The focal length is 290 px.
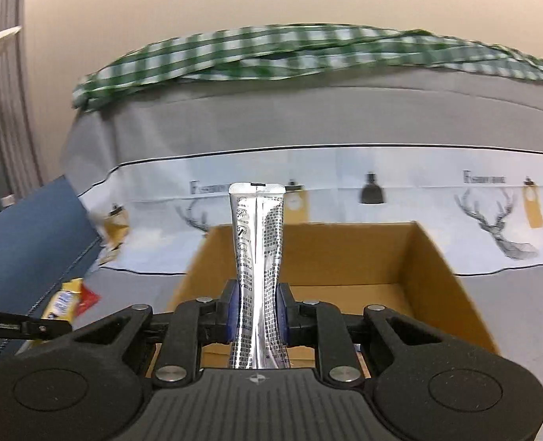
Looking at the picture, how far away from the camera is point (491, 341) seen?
0.179 meters

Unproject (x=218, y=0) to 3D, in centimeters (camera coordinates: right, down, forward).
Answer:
(-13.2, -57.8, 60.8)

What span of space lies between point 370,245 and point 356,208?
0.224 m

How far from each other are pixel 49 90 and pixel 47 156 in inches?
9.61

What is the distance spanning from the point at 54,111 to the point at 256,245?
1.013 m

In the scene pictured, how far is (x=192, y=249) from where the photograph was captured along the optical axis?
1.909 ft

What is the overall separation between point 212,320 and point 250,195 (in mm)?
102

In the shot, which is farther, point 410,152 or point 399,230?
point 410,152

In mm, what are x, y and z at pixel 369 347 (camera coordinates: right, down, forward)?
(31, 39, 82)

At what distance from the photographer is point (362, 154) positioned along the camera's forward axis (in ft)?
1.943

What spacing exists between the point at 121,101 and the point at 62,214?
0.961ft

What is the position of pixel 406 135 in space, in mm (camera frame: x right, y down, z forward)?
(296, -185, 576)

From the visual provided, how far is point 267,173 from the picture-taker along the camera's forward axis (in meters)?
0.615

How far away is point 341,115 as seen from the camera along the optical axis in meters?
0.579

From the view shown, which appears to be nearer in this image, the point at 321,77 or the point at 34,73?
the point at 321,77

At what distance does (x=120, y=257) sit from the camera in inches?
21.56

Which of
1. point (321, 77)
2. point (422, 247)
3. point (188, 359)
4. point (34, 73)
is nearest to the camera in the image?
point (188, 359)

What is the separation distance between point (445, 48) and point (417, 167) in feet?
1.003

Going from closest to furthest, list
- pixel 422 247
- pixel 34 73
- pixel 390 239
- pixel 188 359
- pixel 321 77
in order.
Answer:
pixel 188 359 < pixel 422 247 < pixel 390 239 < pixel 321 77 < pixel 34 73

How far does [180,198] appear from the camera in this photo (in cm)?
62.4

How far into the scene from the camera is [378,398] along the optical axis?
1.88 inches

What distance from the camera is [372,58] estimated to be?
0.535m

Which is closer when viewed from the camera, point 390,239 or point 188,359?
point 188,359
